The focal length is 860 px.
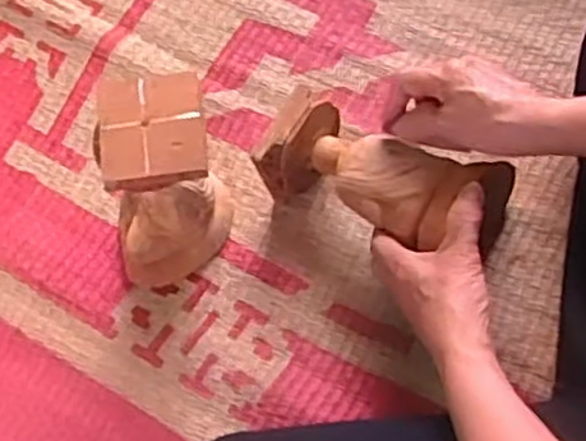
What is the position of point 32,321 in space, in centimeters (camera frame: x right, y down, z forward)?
(-21.1, 8.2, 71.4)

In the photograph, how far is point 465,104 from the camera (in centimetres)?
58.2

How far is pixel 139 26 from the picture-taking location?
2.665 ft

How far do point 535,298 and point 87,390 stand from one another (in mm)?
361

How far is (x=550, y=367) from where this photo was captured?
2.124 ft

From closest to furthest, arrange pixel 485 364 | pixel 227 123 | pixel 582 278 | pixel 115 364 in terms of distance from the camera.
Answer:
1. pixel 485 364
2. pixel 582 278
3. pixel 115 364
4. pixel 227 123

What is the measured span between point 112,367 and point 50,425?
0.064m

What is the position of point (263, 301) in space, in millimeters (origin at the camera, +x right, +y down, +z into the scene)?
(-23, 65, 701)

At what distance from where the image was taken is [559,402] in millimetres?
560

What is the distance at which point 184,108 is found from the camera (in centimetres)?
58.7

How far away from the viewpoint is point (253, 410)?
0.668m

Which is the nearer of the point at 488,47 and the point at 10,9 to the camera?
the point at 488,47

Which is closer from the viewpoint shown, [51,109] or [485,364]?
[485,364]

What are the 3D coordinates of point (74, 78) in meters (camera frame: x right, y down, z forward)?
(-0.201, -0.131, 0.802)

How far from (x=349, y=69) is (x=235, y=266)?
0.672 ft

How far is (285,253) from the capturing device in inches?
28.02

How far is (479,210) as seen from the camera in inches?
23.09

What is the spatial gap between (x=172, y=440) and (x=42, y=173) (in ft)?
0.873

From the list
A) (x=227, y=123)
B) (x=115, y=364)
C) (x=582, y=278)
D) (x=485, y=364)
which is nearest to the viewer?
(x=485, y=364)

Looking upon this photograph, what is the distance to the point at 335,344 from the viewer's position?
67.9 centimetres

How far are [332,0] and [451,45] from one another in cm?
12.1

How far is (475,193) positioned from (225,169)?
245mm
